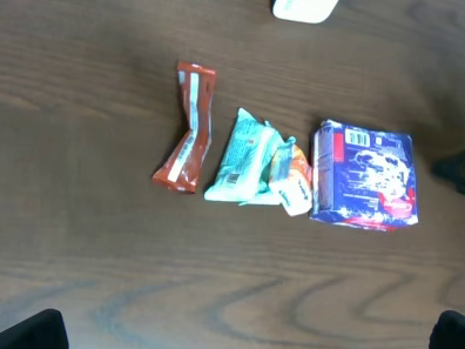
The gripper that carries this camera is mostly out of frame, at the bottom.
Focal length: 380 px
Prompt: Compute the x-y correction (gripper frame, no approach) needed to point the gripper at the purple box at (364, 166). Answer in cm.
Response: Right by 13.9 centimeters, down by 9.6 centimeters.

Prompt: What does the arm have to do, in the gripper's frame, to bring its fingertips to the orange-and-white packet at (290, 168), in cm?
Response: Right by 4.7 centimeters, down by 8.8 centimeters, forward by 32.9 centimeters.

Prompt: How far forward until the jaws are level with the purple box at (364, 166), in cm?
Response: 35.8 centimeters.

